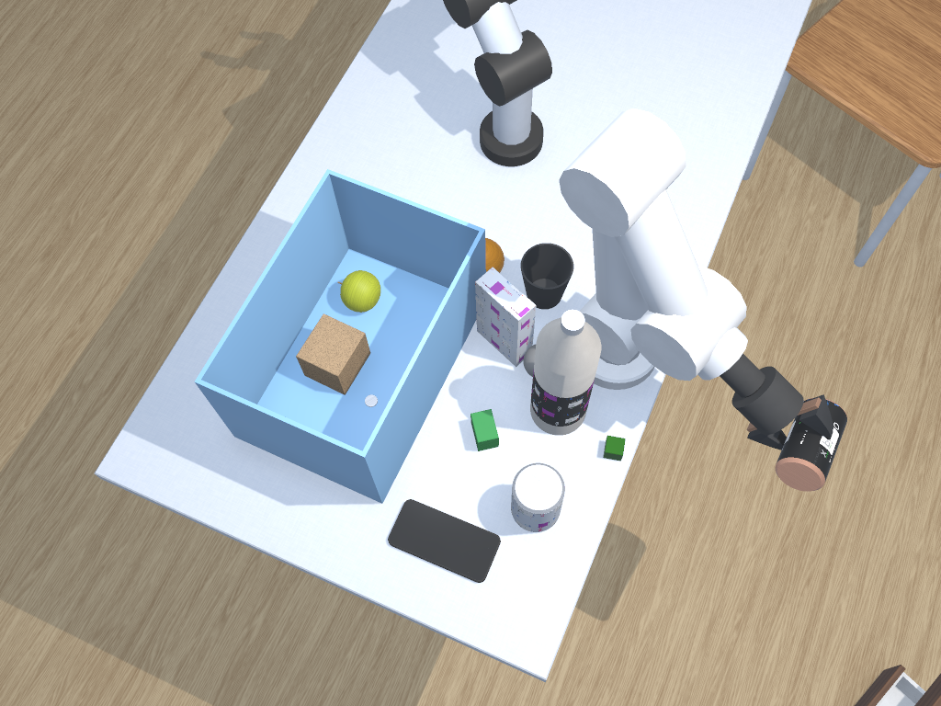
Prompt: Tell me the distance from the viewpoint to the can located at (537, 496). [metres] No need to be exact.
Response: 1.3 m.

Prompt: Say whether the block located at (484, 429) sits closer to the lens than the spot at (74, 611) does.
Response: Yes.

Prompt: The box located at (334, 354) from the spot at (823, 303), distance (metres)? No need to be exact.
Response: 1.5 m.

